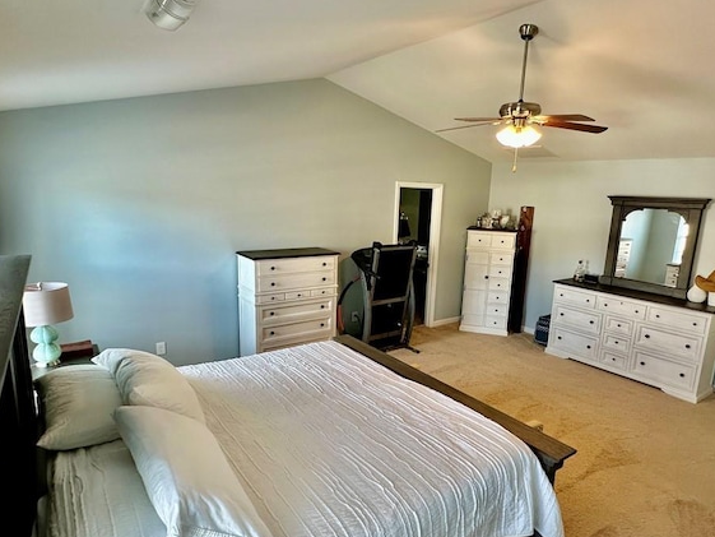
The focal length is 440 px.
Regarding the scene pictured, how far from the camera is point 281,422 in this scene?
2069 mm

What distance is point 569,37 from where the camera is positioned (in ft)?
9.56

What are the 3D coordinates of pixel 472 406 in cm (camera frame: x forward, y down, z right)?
(233, 73, 61)

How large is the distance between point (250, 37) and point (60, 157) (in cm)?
204

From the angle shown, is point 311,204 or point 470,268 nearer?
point 311,204

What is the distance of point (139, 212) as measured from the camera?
12.5ft

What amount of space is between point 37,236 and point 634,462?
4.59m

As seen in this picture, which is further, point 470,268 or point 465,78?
point 470,268

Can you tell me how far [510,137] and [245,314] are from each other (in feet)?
9.27

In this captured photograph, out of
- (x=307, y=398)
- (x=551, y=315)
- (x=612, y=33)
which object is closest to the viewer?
(x=307, y=398)

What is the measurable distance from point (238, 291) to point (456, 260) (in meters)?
3.01

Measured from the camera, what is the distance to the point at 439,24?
2.92 metres

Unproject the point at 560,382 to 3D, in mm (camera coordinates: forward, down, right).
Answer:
(4258, 1112, 1990)

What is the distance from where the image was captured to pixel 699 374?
3.88m

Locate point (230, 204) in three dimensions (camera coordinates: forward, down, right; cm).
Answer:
(425, -60, -119)

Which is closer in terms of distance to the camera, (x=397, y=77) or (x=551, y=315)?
(x=397, y=77)

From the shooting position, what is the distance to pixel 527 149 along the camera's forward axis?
5215mm

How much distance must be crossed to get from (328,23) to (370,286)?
2.81 m

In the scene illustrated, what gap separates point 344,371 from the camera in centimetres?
267

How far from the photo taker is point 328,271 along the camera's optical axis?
14.7ft

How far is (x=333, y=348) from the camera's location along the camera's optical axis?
9.99 feet

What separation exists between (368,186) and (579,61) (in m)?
2.50

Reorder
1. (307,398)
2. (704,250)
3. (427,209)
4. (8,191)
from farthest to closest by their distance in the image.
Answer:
(427,209) > (704,250) > (8,191) > (307,398)
